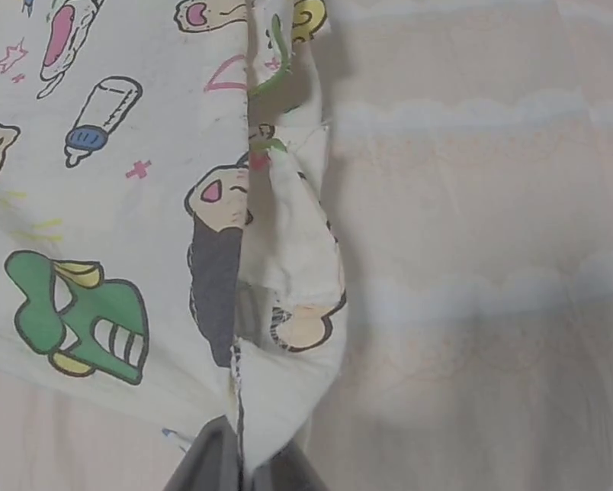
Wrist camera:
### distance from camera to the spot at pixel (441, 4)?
19.0 cm

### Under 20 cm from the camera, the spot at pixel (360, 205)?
Yep

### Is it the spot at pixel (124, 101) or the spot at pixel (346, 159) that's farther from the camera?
The spot at pixel (346, 159)

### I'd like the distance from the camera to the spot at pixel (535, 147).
15.6 cm

